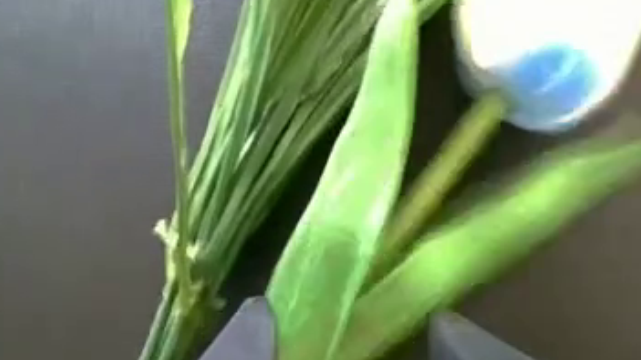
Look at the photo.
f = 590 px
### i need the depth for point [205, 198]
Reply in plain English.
Depth: 5.2 in.

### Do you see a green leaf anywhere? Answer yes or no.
yes

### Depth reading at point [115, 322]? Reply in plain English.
It's 5.5 in away.

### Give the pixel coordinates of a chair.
There isn't a chair in this view.

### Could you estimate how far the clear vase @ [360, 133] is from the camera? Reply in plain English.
This image doesn't seem to have a clear vase in it.

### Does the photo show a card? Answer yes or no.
no

